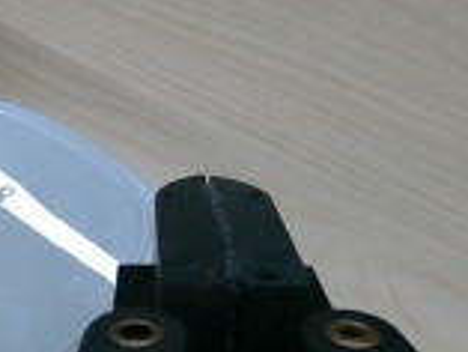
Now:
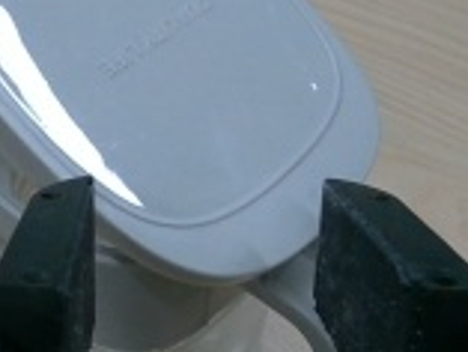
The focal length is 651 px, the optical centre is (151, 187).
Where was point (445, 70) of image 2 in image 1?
[352, 111]
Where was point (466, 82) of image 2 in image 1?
[372, 123]
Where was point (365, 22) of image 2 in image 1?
[275, 58]
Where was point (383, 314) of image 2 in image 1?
on the gripper
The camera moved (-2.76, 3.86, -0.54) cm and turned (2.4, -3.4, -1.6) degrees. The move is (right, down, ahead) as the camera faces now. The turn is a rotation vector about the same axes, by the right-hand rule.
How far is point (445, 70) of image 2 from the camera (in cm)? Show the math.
Same point in image 1: (352, 111)
Lens distortion: small
Corrected for the turn = (352, 111) rotated by (-2.4, 3.4, 1.6) degrees = (396, 144)
Disparity in y = 144 - 70 = 74 px
Pixels from centre = 144 - 187 = -43 px
Depth = (focal length * move down - pixels from centre * move ahead) / disparity = (651 * 3.86 - (-43) * (-0.54)) / 74 = (2512.86 - 23.22) / 74 = 2489.64 / 74 = 33.6 cm
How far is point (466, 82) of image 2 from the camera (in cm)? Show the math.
Same point in image 1: (372, 123)
Lens distortion: small
Corrected for the turn = (372, 123) rotated by (-2.4, 3.4, 1.6) degrees = (417, 156)
Disparity in y = 156 - 82 = 74 px
Pixels from centre = 156 - 187 = -31 px
Depth = (focal length * move down - pixels from centre * move ahead) / disparity = (651 * 3.86 - (-31) * (-0.54)) / 74 = (2512.86 - 16.74) / 74 = 2496.12 / 74 = 33.7 cm
